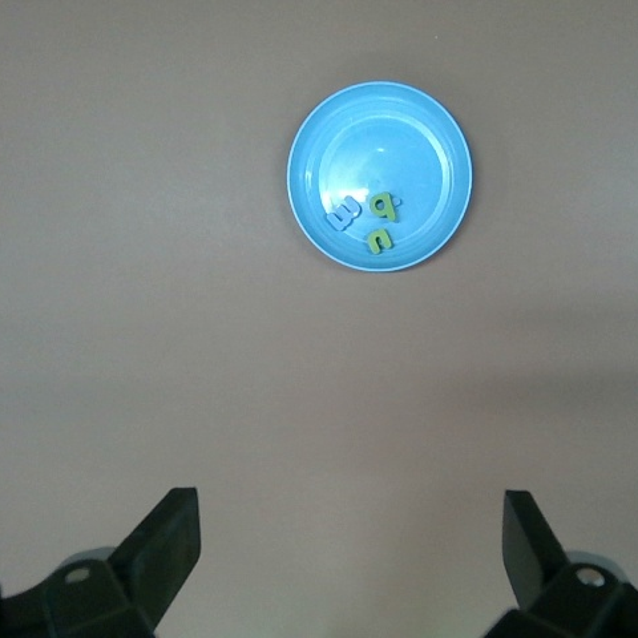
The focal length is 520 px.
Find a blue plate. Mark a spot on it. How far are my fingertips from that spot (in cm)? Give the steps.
Where the fingertips would meet: at (350, 519), depth ≈ 16.4 cm
Blue plate: at (380, 145), depth ≈ 56.5 cm
Forward = object depth − fingertip depth = 56.5 − 16.4 = 40.1 cm
Right of the fingertips ≈ 0.8 cm
Down from the fingertips ≈ -25.9 cm
Straight-line distance = √(forward² + right² + down²) = √(40.1² + 0.8² + (-25.9)²) = 47.7 cm
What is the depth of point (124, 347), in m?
0.623
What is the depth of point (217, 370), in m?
0.621
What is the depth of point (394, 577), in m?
0.649
